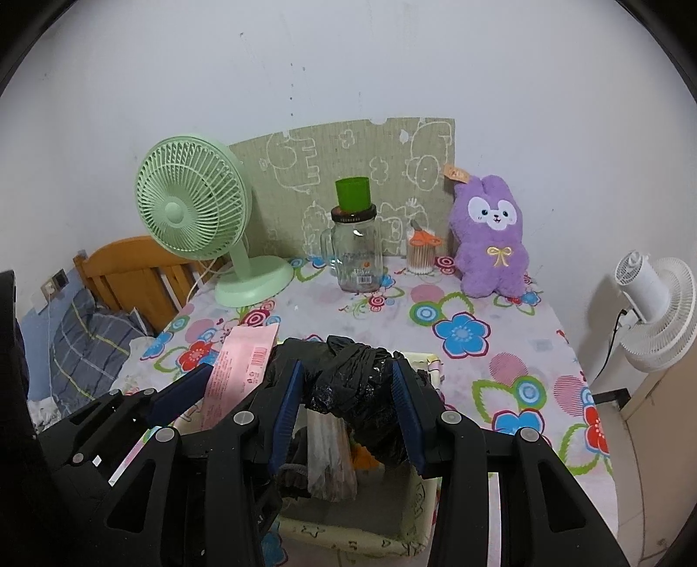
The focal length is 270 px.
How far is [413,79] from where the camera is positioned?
13.69 inches

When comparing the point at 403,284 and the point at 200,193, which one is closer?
the point at 200,193

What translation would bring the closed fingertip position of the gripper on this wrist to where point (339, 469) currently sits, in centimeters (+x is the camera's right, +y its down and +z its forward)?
(-0.6, 7.6, 2.2)

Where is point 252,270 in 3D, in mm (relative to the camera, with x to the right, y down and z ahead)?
(-195, -59, 535)

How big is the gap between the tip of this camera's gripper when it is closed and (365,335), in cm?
25.1

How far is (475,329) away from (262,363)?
313 millimetres

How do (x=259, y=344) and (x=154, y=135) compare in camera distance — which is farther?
(x=154, y=135)

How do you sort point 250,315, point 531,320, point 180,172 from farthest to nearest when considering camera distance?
point 250,315
point 531,320
point 180,172

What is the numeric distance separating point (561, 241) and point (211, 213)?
68.7cm

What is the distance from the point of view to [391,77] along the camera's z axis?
35.4 cm

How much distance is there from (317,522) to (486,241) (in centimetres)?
43.3

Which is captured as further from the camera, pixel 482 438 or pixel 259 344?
pixel 259 344

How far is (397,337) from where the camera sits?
0.365 m

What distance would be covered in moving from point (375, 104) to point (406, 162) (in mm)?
126

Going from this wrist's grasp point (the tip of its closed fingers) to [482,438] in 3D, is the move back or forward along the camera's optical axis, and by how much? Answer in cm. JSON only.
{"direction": "back", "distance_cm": 6.4}

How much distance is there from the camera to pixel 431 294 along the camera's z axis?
1.429ft

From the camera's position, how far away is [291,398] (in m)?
0.096

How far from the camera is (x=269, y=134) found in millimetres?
455

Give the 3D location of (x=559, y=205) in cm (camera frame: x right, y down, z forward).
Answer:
(45.4, -19.8, 41.0)

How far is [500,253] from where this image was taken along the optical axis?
1.230ft

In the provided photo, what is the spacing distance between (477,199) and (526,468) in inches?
17.46

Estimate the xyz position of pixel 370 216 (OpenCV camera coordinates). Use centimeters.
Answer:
(3.6, -12.3, 39.0)

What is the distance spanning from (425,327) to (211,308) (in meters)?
0.398

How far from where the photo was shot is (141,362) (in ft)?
1.222

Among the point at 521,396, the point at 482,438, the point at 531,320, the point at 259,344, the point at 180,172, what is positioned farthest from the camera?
the point at 531,320

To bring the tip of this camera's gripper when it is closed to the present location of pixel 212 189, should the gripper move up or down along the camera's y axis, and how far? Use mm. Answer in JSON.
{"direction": "up", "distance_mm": 185}

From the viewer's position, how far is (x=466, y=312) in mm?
384
